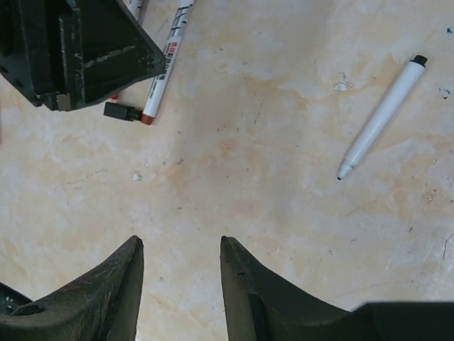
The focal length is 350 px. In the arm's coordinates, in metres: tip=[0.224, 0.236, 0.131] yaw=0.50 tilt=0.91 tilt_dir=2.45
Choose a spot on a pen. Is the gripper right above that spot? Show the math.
Pen: at (413, 71)
Spot straight below the gripper: (254, 214)
Gap right in the image ≈ 0.097 m
Gap up in the image ≈ 0.090 m
Image right, in the arm's axes = (cos(yaw), sin(yaw)) = (cos(0.50), sin(0.50)) = (0.878, 0.479)
Image up, in the arm's axes = (-sin(yaw), cos(yaw)) = (-0.479, 0.878)
Move = gap right × image right + gap up × image up = 0.097 × (0.878, 0.479) + 0.090 × (-0.479, 0.878) = (0.042, 0.125) m
Target = tip + move = (0.224, 0.236) + (0.042, 0.125) = (0.266, 0.361) m
Distance to move = √(0.042² + 0.125²) = 0.132 m
Lined up (within 0.02 m)? 0.132 ≥ 0.02, so no
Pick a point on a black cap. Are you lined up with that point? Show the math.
Black cap: at (116, 111)
Spot straight below the gripper: (254, 214)
Gap right in the image ≈ -0.113 m
Gap up in the image ≈ 0.080 m
Image right, in the arm's axes = (cos(yaw), sin(yaw)) = (cos(0.50), sin(0.50)) = (0.878, 0.479)
Image up, in the arm's axes = (-sin(yaw), cos(yaw)) = (-0.479, 0.878)
Move = gap right × image right + gap up × image up = -0.113 × (0.878, 0.479) + 0.080 × (-0.479, 0.878) = (-0.138, 0.016) m
Target = tip + move = (0.224, 0.236) + (-0.138, 0.016) = (0.086, 0.252) m
Distance to move = √((-0.138)² + 0.016²) = 0.139 m
Lined up (within 0.02 m)? 0.139 ≥ 0.02, so no
